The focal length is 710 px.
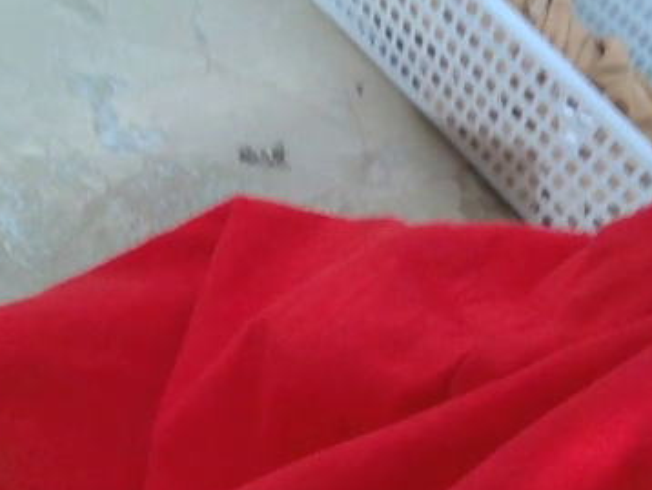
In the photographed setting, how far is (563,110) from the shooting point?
36.7 centimetres

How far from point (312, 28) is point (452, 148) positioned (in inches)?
4.74

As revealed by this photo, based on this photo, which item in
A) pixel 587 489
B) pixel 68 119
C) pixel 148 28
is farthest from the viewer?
pixel 148 28

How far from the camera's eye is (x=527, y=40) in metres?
0.36

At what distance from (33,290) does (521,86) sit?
261 mm

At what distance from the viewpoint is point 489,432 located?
103 millimetres

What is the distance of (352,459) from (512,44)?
0.31 meters

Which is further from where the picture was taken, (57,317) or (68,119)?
(68,119)

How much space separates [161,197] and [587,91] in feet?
0.69

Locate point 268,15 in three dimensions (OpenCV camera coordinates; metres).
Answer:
(-0.037, -0.144, 0.465)

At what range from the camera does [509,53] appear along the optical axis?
37.7 centimetres

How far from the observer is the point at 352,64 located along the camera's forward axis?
0.47m

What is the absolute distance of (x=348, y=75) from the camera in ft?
1.51

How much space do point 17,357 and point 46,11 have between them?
0.826ft

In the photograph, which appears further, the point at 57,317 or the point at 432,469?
the point at 57,317

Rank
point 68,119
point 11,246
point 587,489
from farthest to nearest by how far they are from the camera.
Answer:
point 68,119, point 11,246, point 587,489

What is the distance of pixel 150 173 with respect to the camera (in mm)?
350

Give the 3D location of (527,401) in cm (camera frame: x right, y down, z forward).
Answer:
(2.9, 2.3, 10.1)

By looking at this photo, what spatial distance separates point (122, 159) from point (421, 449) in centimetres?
27.6

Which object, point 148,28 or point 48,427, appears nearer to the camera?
point 48,427

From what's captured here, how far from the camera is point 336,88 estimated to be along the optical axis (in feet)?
1.47

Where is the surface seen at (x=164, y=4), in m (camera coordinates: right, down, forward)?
(-0.095, -0.140, 0.430)

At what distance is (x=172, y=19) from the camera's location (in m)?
0.42
